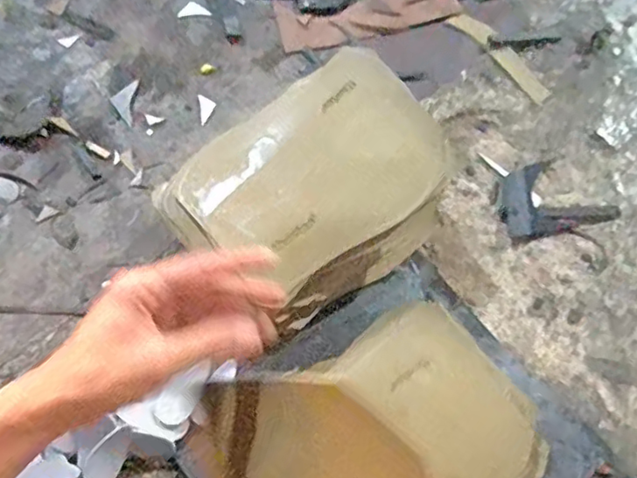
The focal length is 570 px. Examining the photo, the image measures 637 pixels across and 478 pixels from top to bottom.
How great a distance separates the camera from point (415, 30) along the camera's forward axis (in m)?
0.823

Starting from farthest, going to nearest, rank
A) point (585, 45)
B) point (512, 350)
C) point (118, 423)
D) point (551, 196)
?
point (585, 45) > point (551, 196) > point (512, 350) > point (118, 423)

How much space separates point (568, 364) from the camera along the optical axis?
2.080 feet

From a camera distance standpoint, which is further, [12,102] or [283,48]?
[283,48]

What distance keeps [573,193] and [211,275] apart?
0.531 meters

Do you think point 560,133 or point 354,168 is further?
point 560,133

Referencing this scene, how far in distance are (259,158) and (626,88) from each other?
20.43 inches

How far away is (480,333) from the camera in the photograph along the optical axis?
63.4 cm

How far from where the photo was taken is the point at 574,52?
0.789 m

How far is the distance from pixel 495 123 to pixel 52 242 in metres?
0.560

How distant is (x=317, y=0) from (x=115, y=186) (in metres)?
0.402

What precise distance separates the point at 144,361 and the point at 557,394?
0.469 meters

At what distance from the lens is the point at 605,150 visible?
74.4 centimetres

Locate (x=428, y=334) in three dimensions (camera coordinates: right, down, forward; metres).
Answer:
(0.109, 0.096, 0.574)

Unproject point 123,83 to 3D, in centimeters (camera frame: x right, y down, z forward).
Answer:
(-26.5, -21.1, 77.6)

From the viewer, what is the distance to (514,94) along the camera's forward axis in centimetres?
75.6

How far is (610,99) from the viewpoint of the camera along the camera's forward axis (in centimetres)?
77.2

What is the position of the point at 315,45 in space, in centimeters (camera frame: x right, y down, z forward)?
(-0.5, -27.3, 82.4)

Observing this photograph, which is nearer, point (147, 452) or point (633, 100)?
point (147, 452)

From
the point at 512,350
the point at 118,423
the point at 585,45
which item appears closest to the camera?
the point at 118,423

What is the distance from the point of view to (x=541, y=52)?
78.0cm

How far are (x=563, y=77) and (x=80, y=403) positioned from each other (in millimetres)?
715

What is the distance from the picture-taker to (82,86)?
2.523ft
